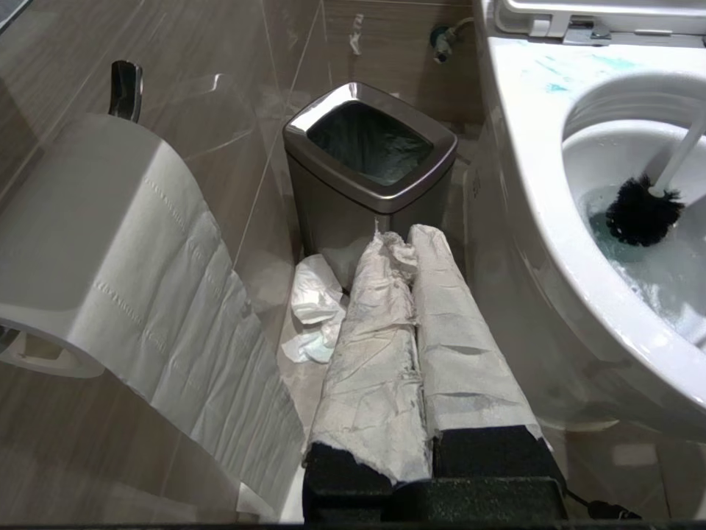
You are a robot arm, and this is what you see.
Depth estimate for the surface at [118, 487], please.
Its depth is about 15.0 in.
camera to the surface at [427, 180] longer than camera to the surface at [287, 105]? Return a boolean.
false
The surface at [120, 26] vs the surface at [70, 126]: is the first one farther from the camera? Return a boolean.
true
